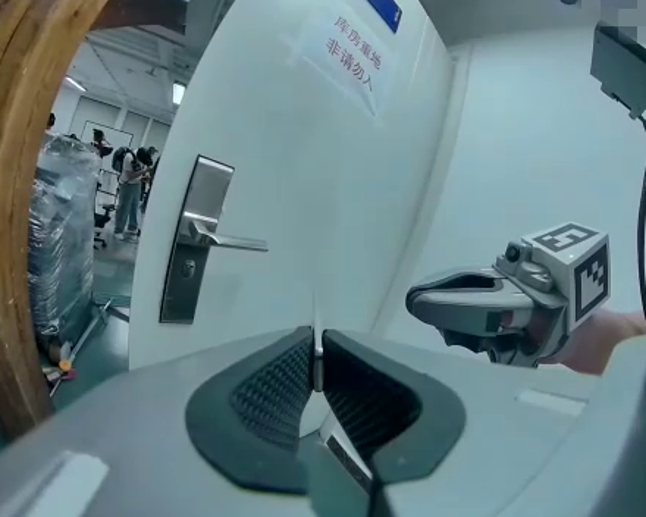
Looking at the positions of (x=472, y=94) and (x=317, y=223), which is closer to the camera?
(x=317, y=223)

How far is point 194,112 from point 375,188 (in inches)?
20.07

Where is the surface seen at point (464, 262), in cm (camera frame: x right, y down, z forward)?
(51.1, 2.6, 73.4)

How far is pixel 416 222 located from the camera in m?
0.86

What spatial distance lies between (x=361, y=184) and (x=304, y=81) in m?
0.31

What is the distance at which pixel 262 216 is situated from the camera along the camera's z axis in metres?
0.44

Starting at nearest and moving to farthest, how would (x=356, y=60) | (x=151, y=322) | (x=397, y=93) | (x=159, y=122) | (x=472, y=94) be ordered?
(x=151, y=322), (x=356, y=60), (x=397, y=93), (x=472, y=94), (x=159, y=122)

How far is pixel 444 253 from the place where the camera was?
0.79m

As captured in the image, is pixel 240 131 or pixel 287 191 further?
pixel 287 191

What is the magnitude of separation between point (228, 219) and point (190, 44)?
268.1cm

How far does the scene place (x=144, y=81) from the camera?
7.144 feet

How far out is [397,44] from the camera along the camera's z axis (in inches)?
18.73

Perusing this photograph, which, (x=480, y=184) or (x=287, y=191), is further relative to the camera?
(x=480, y=184)

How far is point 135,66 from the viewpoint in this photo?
1.85 meters

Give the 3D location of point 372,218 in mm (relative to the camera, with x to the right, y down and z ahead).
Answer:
(154, -124, 673)

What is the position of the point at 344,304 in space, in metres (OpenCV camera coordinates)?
(0.071, 0.155, 0.743)

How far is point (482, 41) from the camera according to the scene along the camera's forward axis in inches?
23.83

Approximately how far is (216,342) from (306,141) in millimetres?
504

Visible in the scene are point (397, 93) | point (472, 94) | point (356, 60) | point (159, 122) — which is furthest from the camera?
point (159, 122)

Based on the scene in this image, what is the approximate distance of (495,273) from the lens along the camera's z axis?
0.20 m

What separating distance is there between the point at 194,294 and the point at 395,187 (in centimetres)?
65.7

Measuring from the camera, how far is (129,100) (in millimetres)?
2409

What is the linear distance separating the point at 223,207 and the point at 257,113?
190 mm
